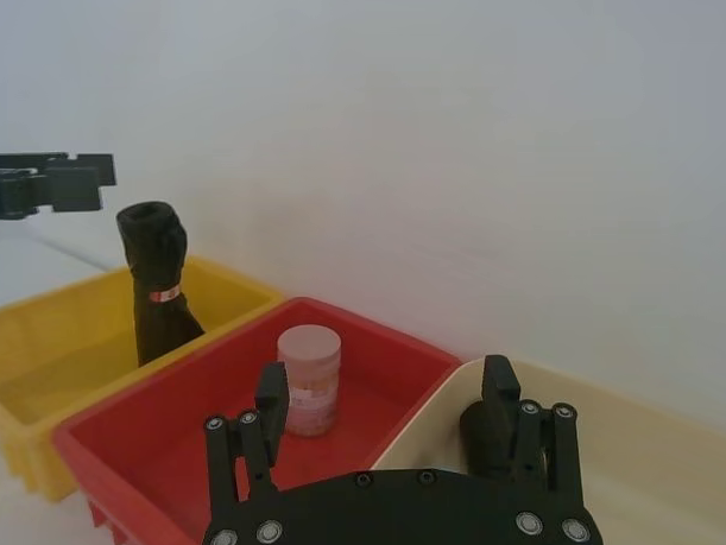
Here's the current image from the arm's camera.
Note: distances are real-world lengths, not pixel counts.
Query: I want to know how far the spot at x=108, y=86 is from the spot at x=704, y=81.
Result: 55.2 cm
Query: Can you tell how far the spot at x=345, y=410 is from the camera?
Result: 41.3 cm
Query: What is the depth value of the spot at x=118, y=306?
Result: 48.6 cm
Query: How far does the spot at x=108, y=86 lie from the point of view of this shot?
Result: 52.0 cm
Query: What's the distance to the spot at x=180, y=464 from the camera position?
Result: 34.8 cm
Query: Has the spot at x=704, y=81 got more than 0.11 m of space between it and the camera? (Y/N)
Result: Y
